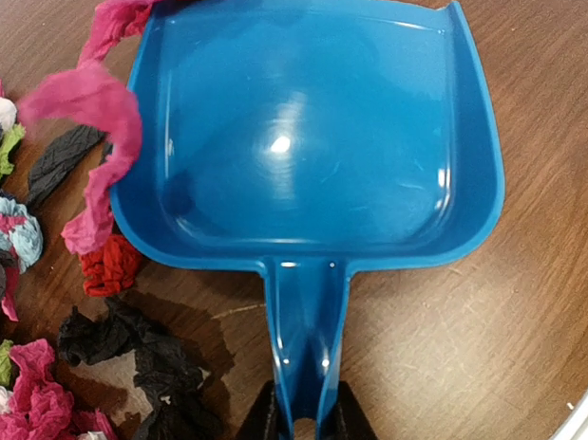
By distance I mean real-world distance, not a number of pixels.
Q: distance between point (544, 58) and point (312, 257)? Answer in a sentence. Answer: The distance of point (544, 58) from point (312, 257) is about 0.200 meters.
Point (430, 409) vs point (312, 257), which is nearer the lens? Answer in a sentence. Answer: Comparing point (430, 409) and point (312, 257), the smaller distance from the camera belongs to point (312, 257).
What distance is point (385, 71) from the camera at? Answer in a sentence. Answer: The estimated depth of point (385, 71) from the camera is 0.107 meters.
